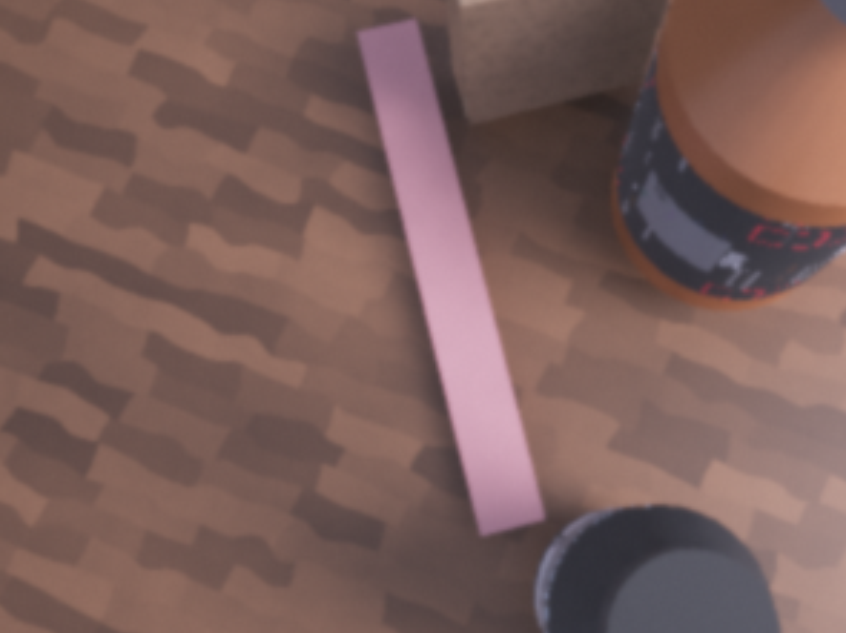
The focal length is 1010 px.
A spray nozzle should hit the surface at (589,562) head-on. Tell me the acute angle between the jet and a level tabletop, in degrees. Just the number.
24
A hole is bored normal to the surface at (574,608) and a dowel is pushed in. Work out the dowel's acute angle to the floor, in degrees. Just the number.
25
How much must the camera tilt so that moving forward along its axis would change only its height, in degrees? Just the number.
12
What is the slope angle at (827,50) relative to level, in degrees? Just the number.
54
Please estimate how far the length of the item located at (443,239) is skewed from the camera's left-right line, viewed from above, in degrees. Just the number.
77
